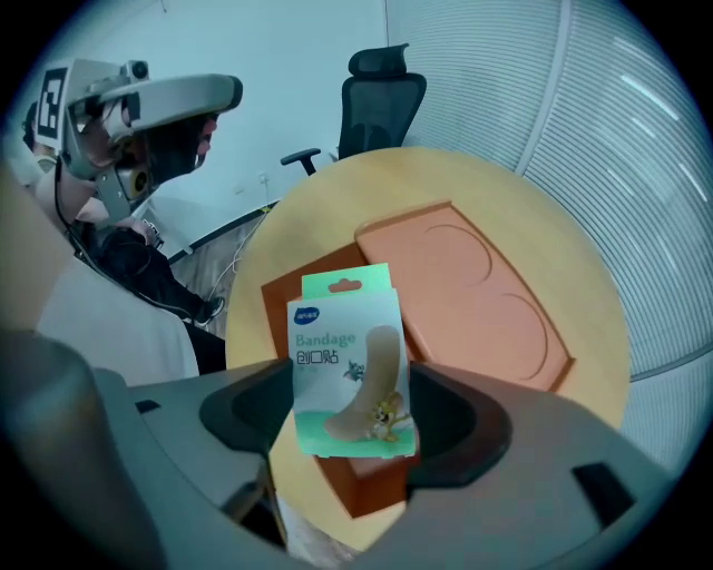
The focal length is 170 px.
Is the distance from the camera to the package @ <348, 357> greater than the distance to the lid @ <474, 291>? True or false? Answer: false
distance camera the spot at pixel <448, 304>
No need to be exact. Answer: 138mm
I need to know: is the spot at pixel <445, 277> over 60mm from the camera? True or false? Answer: true
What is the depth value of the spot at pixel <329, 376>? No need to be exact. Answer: 83mm
